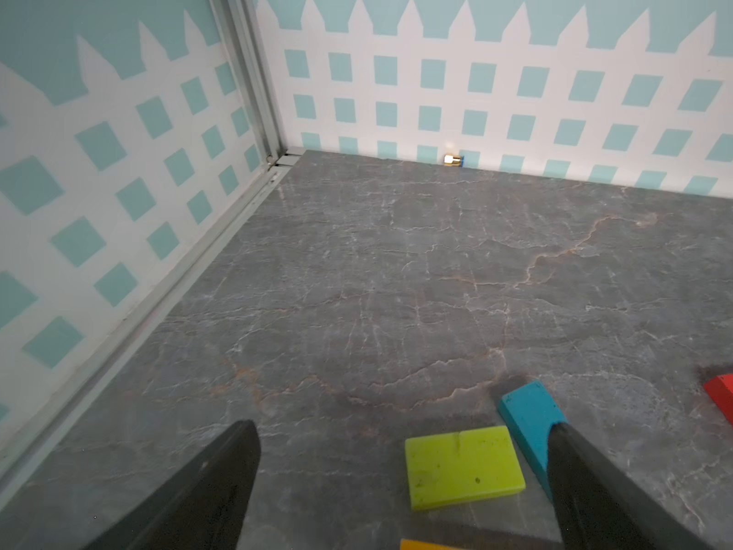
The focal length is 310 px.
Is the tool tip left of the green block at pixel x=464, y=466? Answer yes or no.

Yes.

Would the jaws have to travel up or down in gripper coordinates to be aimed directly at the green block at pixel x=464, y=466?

Go down.

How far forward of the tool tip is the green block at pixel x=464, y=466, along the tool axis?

Looks like 3.9 cm.

